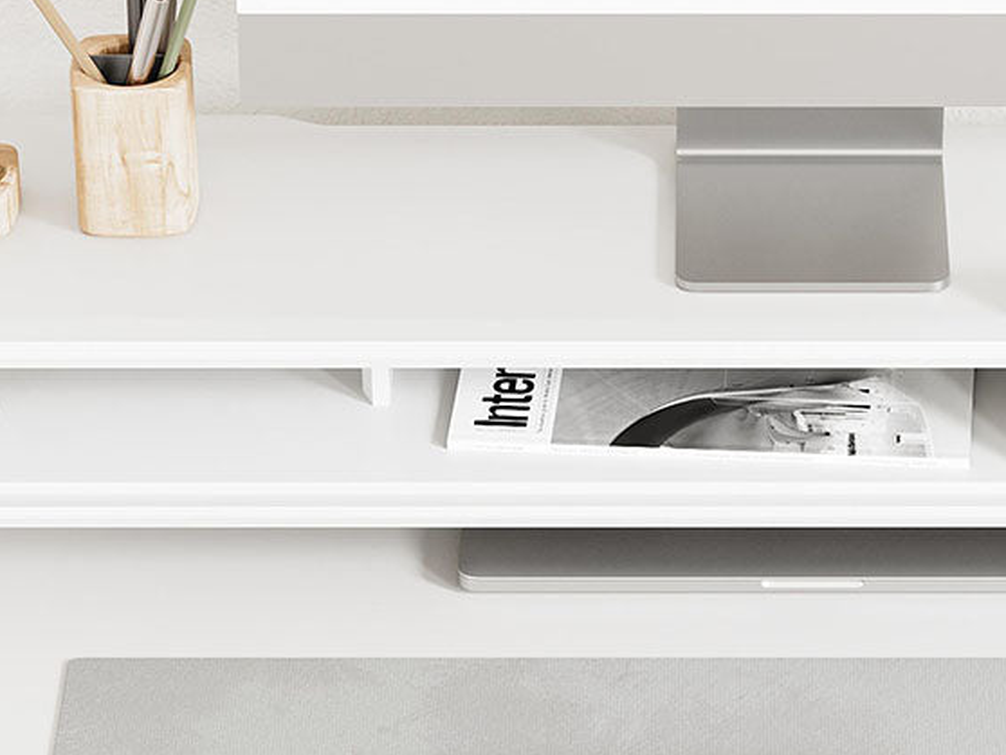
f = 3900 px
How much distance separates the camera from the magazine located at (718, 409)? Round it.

2.0 m

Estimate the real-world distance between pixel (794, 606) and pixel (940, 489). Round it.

0.1 m

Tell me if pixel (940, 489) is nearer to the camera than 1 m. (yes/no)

no

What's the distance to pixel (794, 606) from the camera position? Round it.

2.0 m

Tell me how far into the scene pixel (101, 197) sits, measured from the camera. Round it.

2.0 m

